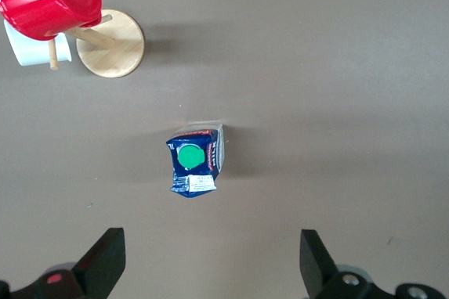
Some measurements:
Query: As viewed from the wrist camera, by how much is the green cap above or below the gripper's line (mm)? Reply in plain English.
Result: Estimate: 12 mm up.
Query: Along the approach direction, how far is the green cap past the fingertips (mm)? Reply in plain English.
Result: About 242 mm along the axis.
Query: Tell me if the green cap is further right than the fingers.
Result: no
